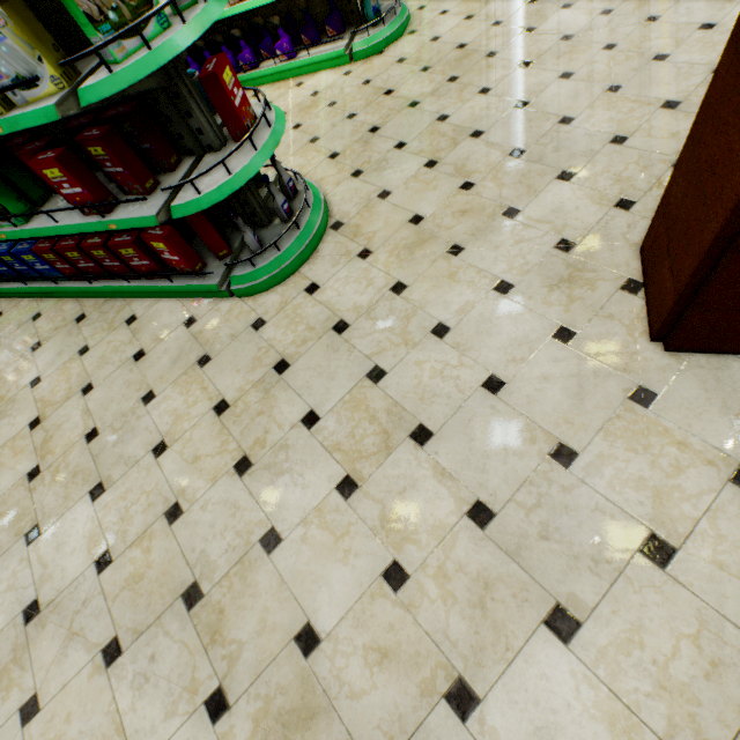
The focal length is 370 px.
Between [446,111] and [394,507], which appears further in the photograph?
[446,111]

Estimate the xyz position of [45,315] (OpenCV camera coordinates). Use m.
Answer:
(-2.99, -0.51, 3.41)

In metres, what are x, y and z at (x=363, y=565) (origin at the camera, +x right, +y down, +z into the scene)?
(-0.03, 0.85, 1.61)

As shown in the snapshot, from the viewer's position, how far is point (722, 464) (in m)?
1.43

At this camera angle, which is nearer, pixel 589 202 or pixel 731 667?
pixel 731 667

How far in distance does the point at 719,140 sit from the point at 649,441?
1103mm

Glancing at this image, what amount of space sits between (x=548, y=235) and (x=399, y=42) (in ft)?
11.7

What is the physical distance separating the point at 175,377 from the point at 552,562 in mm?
2406

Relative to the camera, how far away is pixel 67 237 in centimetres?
290

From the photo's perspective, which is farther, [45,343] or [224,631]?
[45,343]

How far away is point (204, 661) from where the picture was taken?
1.60m

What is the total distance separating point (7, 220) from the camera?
2605mm

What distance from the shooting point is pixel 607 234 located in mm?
2100

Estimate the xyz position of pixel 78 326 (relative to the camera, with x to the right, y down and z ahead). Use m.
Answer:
(-2.50, -0.37, 3.17)

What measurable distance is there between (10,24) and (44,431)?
91.1 inches

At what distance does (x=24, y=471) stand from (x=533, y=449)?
318 centimetres

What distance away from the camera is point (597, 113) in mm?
2629

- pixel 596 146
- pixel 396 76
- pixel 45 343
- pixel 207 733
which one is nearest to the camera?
pixel 207 733

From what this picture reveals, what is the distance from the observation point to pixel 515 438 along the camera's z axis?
1.69 meters

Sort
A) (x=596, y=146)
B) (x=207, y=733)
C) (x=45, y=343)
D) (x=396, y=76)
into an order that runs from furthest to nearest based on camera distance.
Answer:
(x=396, y=76)
(x=45, y=343)
(x=596, y=146)
(x=207, y=733)

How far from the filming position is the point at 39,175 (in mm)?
2396

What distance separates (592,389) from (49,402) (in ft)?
11.8

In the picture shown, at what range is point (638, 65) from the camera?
2766 millimetres
